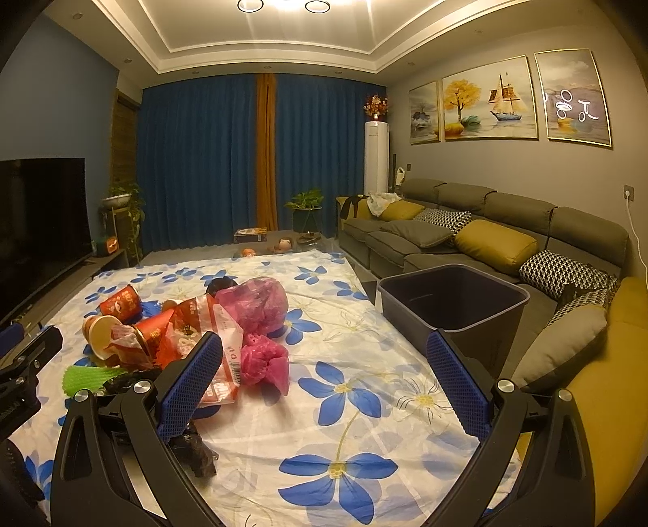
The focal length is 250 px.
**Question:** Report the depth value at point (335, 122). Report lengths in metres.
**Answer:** 3.065 metres.

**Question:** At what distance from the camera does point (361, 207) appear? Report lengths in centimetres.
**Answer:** 280.9 centimetres.

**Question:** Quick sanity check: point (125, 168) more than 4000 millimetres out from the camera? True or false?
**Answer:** False.

